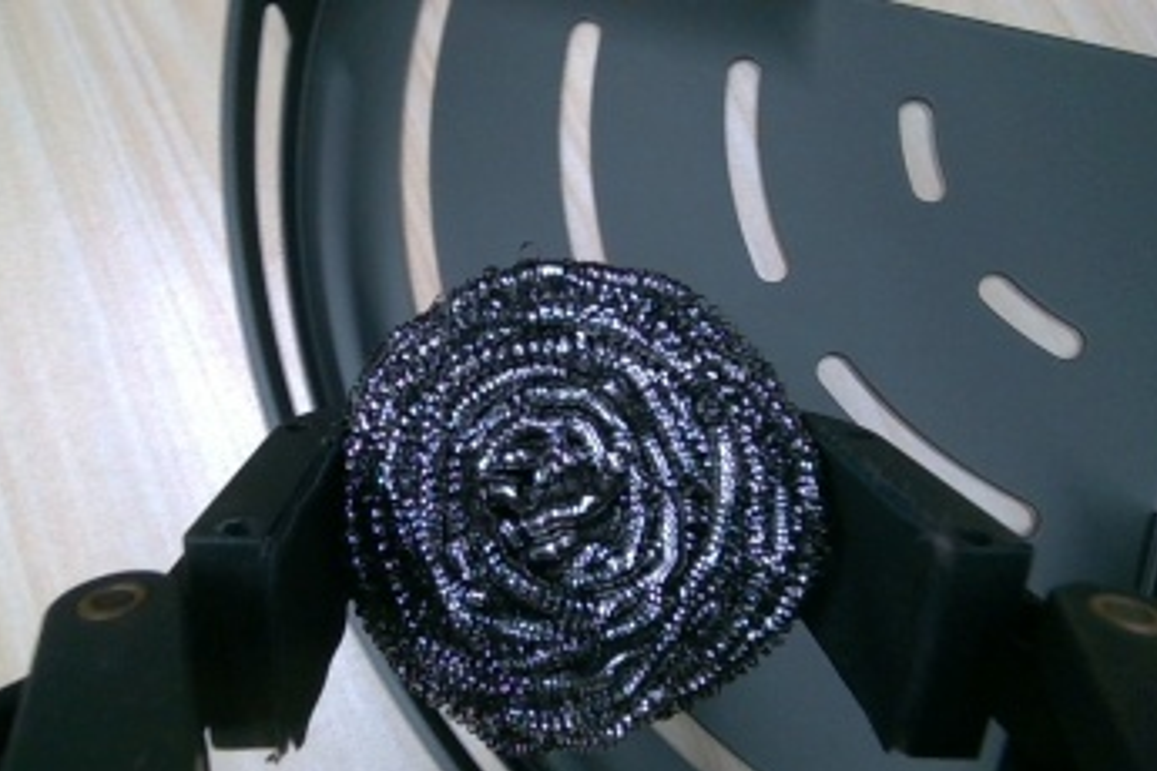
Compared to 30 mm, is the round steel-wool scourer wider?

yes

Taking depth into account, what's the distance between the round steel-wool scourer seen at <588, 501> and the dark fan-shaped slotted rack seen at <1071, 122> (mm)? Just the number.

171

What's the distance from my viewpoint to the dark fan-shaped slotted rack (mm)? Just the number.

164

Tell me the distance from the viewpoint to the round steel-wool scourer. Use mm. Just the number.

69

